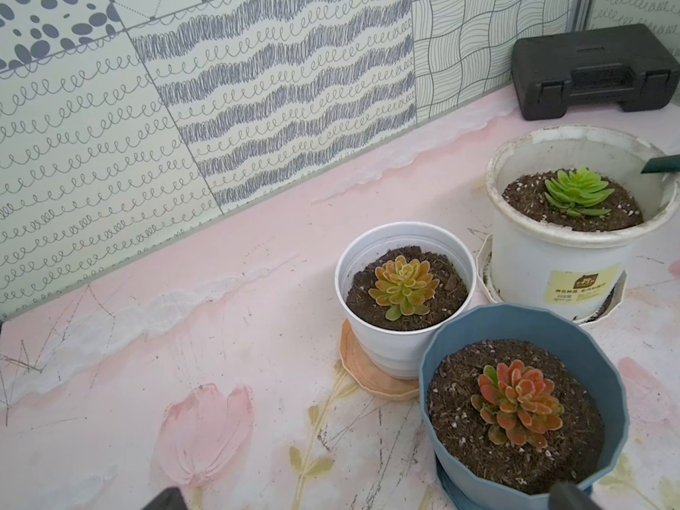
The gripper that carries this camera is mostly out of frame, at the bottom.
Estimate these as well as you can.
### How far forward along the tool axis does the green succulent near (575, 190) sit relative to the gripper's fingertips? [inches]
Roughly 12.1in

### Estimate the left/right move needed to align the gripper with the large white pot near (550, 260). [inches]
6.6in right

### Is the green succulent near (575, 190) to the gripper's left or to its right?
Right

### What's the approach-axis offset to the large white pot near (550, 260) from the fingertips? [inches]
Roughly 10.4in

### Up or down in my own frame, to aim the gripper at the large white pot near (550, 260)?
Down

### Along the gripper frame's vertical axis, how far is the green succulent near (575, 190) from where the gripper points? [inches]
0.2in up

